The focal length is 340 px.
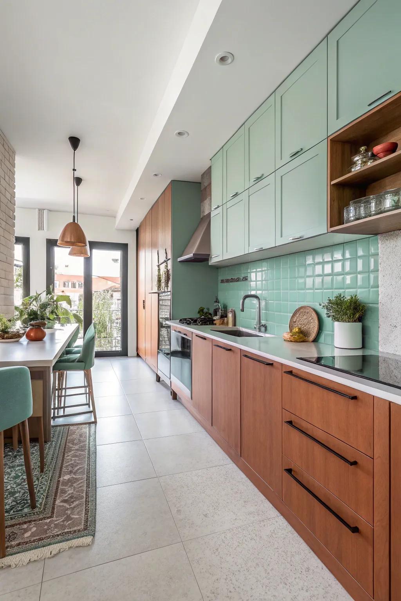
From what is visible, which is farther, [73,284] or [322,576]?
[73,284]

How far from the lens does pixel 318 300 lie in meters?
2.36

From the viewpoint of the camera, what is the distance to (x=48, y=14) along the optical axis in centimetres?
205

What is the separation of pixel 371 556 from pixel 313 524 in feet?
1.15

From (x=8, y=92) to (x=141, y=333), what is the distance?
14.1 ft

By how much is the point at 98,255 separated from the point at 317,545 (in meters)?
6.15

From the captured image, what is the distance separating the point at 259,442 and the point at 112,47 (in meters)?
2.78

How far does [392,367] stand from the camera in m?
1.42

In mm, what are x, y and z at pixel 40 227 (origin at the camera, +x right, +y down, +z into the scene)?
(-2971, -1353, 6223)

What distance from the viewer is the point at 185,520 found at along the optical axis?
5.82 feet

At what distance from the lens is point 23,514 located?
1.82m

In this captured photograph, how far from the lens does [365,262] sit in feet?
6.45

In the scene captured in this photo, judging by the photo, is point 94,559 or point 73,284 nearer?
point 94,559

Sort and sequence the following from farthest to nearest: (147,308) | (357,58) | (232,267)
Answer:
(147,308), (232,267), (357,58)

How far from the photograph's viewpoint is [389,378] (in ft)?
3.96

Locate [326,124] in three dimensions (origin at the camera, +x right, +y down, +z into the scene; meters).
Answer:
(0.70, -0.97, 1.85)

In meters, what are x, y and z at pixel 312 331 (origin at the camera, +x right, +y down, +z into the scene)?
(0.79, 0.22, 2.37)

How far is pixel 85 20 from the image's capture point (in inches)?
82.7

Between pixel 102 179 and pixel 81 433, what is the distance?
11.4ft

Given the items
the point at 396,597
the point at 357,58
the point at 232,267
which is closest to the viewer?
the point at 396,597

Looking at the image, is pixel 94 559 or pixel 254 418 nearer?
pixel 94 559

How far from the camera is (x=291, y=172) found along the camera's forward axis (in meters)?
2.17

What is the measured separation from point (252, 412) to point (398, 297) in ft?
3.43
